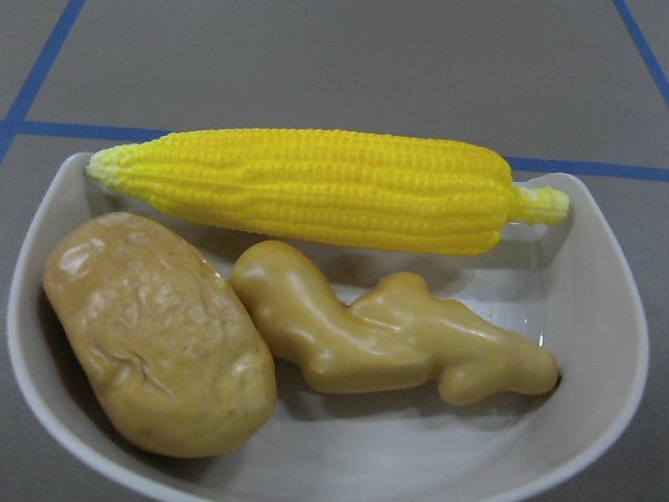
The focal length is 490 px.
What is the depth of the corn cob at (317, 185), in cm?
20.3
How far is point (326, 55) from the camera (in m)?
0.31
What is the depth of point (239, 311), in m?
0.16
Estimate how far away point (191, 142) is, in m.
0.19
